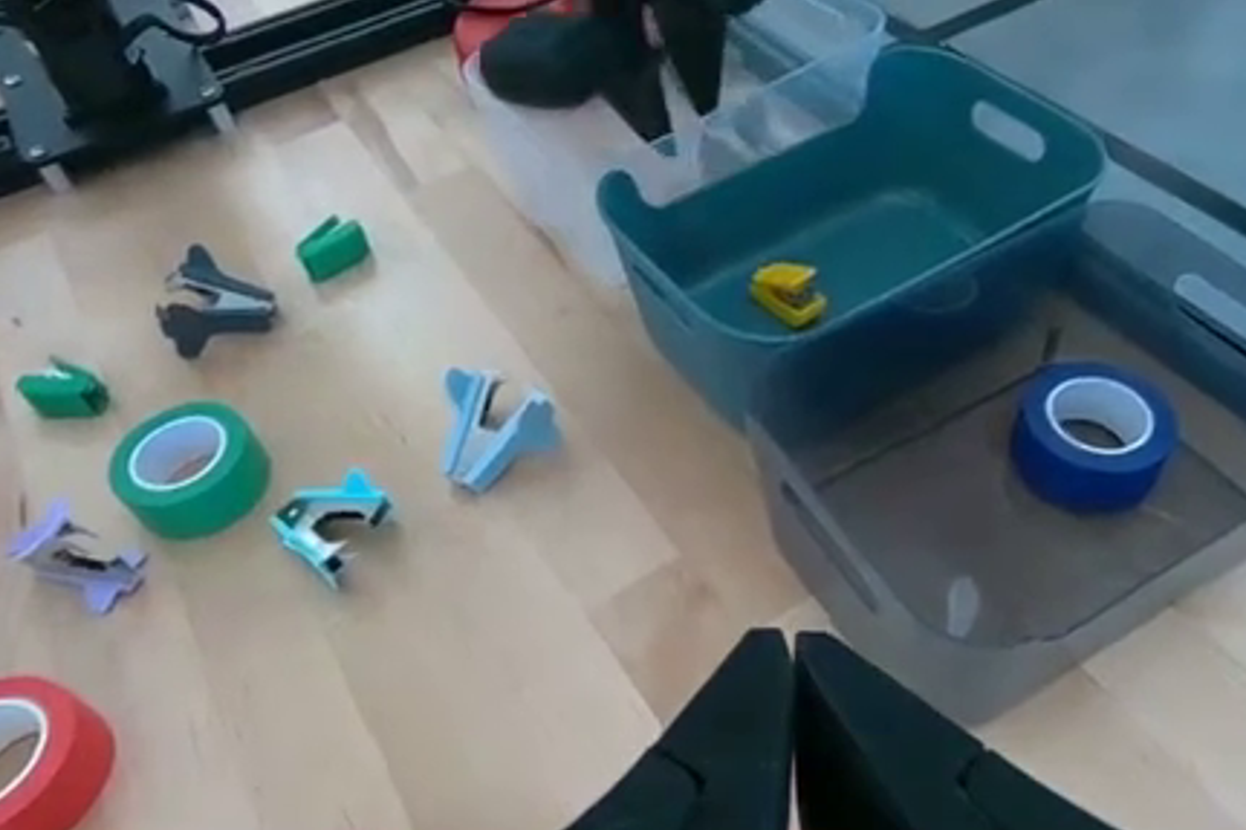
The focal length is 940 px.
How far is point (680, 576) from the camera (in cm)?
38.9
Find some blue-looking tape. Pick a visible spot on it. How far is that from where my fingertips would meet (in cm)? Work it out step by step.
Where the fingertips would meet: pixel (801, 670), depth ≈ 10.9 cm
Blue-looking tape: pixel (1088, 475), depth ≈ 37.4 cm
Forward = object depth - fingertip depth = 37.4 - 10.9 = 26.5 cm
Right of the fingertips ≈ 14.0 cm
Down from the fingertips ≈ -3.2 cm
Distance = √(forward² + right² + down²) = √(26.5² + 14.0² + (-3.2)²) = 30.1 cm
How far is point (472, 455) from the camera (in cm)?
41.9
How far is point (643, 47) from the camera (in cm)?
43.4
